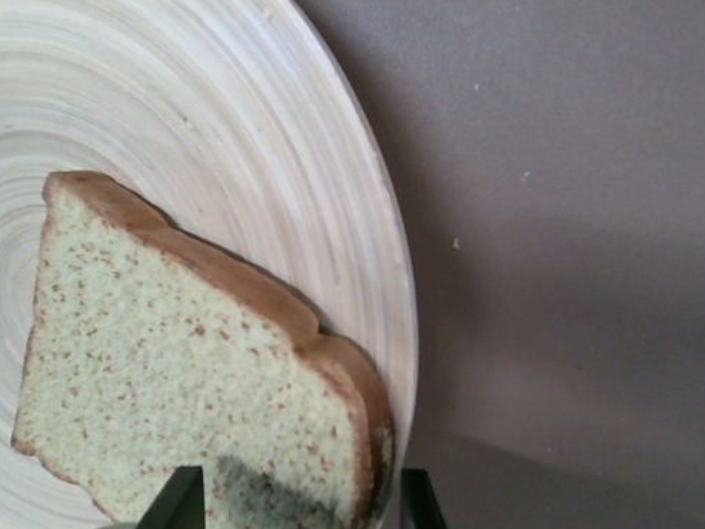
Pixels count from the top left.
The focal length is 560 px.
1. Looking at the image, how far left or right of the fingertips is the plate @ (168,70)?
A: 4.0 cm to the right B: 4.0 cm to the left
B
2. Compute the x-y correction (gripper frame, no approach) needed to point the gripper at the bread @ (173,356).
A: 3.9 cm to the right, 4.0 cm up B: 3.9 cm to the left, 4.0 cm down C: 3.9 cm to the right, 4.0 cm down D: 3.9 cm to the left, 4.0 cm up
D
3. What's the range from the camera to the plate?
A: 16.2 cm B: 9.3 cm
A
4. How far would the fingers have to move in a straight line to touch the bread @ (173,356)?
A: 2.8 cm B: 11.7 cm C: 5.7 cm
C
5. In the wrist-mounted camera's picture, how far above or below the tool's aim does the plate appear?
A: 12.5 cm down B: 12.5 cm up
B
